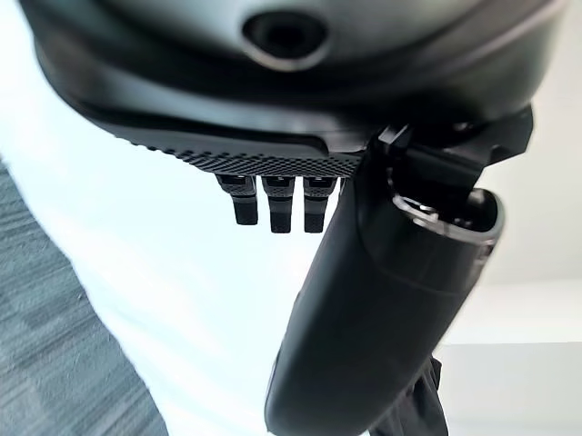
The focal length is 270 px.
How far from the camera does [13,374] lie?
1.642 feet

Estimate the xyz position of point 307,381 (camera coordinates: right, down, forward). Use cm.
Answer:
(0.1, 4.2, 7.7)

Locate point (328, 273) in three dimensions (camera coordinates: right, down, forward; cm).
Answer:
(0.6, 1.1, 6.5)

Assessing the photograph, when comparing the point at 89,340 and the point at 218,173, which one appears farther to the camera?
the point at 89,340

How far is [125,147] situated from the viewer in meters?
0.317

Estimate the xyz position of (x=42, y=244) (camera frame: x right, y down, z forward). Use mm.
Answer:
(-547, 34, 574)

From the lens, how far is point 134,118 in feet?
0.190

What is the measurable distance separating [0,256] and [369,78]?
755 millimetres

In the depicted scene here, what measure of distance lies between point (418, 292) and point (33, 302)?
759mm

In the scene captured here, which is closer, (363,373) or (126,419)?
(363,373)

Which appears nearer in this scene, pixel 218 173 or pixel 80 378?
pixel 218 173

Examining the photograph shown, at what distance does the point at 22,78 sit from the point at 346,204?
0.324 meters

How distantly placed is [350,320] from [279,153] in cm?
4.5

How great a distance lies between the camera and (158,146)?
2.77 inches

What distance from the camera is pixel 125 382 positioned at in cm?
67.1

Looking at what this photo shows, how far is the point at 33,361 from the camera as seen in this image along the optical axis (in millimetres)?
530

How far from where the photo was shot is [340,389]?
0.245 ft

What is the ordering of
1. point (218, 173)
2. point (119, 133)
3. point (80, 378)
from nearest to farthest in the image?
point (119, 133) < point (218, 173) < point (80, 378)

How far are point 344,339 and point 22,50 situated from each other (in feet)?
1.091

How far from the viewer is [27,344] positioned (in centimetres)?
52.7

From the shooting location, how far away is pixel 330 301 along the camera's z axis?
0.214 ft

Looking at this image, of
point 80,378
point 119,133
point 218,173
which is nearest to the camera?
point 119,133
